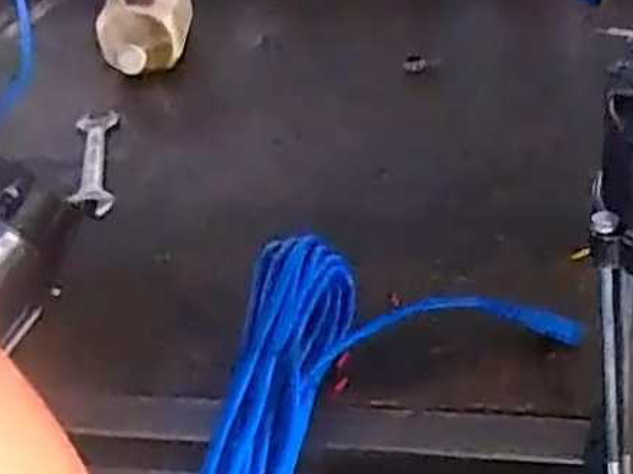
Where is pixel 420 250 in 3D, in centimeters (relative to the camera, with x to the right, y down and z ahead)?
(9.2, 1.2, 77.5)

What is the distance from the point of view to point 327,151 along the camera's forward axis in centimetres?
90.0

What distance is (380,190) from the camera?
2.676 ft

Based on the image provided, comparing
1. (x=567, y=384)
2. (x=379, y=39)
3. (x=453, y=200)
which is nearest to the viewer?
(x=567, y=384)

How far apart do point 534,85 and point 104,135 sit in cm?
46.3

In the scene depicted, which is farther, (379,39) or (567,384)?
(379,39)

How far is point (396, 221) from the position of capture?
777 mm

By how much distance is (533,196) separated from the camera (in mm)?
728

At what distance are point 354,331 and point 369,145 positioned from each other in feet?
0.93

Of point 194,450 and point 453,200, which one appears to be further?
point 453,200

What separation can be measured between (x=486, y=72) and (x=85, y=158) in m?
0.44

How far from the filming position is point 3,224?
677mm

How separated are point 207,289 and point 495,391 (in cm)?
29.7

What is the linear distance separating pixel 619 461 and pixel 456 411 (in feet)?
0.46

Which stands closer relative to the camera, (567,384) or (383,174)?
(567,384)

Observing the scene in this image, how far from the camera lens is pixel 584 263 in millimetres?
681

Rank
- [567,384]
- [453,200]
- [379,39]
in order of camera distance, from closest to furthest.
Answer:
[567,384] → [453,200] → [379,39]

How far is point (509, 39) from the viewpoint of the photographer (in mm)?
997

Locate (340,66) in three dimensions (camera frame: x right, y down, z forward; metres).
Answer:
(0.031, -0.211, 1.109)

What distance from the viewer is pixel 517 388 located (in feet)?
1.90

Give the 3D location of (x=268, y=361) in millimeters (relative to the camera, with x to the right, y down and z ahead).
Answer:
(-29, 79, 573)

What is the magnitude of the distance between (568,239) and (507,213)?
0.217 ft

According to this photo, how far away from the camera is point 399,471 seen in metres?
0.55
